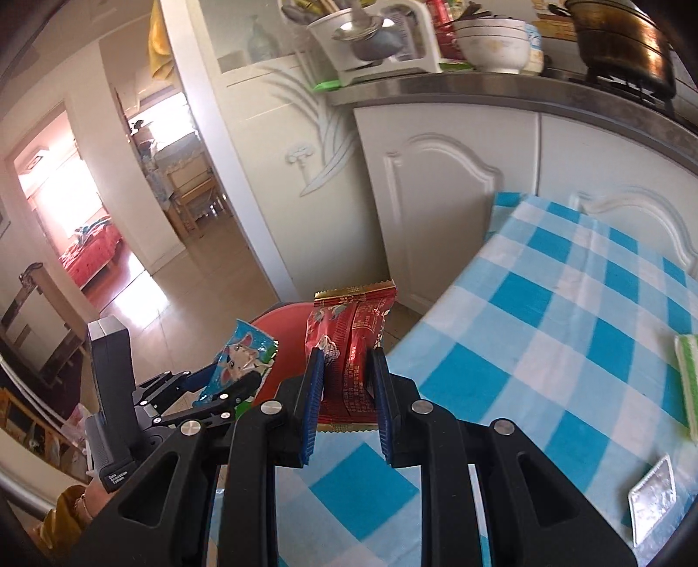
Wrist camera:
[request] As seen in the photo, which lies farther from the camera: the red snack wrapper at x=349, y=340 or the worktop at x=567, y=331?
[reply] the worktop
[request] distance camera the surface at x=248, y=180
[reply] 51.8 centimeters
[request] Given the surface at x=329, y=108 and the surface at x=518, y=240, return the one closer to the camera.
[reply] the surface at x=518, y=240
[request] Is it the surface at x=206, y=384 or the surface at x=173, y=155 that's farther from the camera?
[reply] the surface at x=173, y=155
